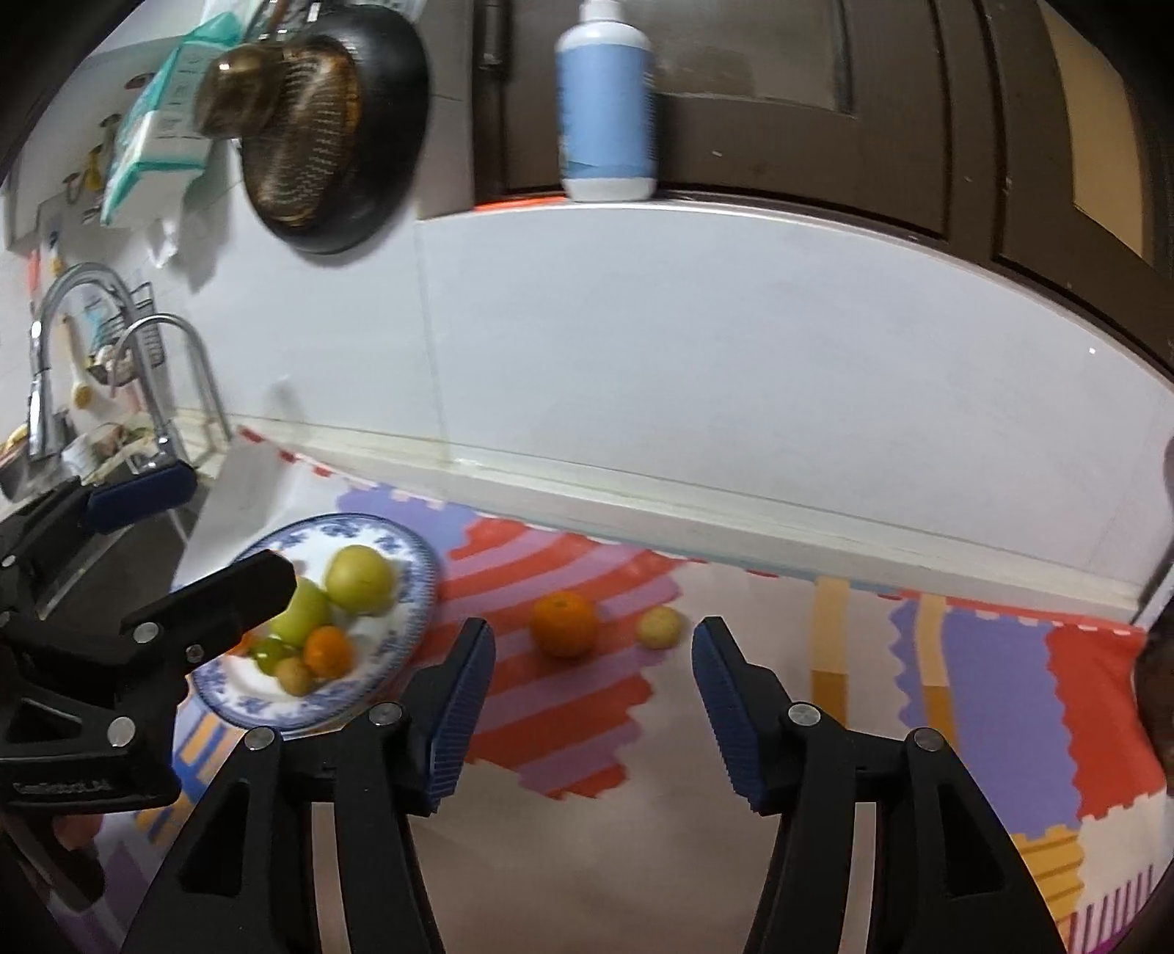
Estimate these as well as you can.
I'm curious how wide the small yellowish fruit at (659, 626) is. Report lengths in centimeters.

2.8 cm

From the small yellowish fruit at (659, 626), how far is the blue-and-white plate at (419, 588)? Report lengths in centimeters.

16.8 cm

